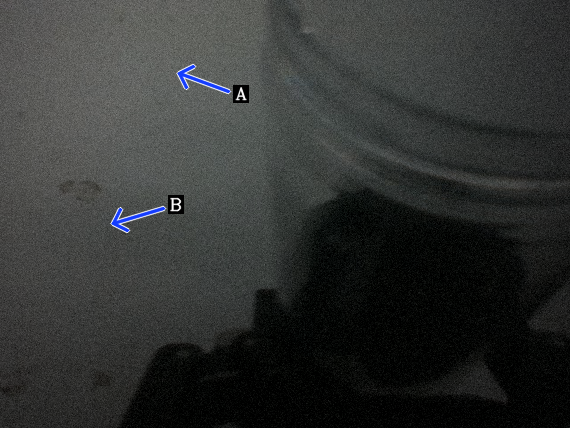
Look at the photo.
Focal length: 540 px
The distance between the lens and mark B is 26 centimetres.
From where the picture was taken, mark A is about 31 centimetres away.
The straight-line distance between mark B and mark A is 10 centimetres.
